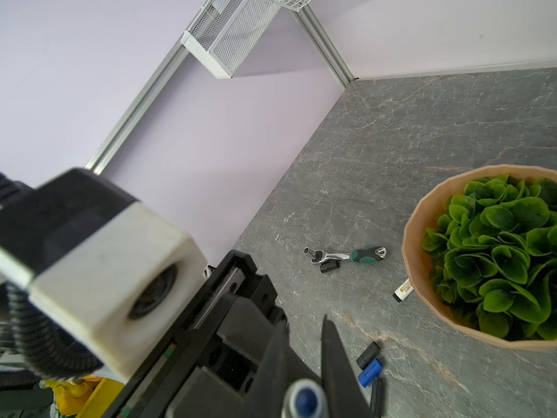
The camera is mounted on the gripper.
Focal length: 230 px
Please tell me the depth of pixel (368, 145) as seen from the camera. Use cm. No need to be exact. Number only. 50
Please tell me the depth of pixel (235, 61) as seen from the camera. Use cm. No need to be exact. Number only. 48
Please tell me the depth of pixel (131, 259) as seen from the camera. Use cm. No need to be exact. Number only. 7
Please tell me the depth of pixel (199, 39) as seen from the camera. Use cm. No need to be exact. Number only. 45
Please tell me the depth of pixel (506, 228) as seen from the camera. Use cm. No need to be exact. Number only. 16
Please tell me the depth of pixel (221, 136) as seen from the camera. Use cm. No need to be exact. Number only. 67
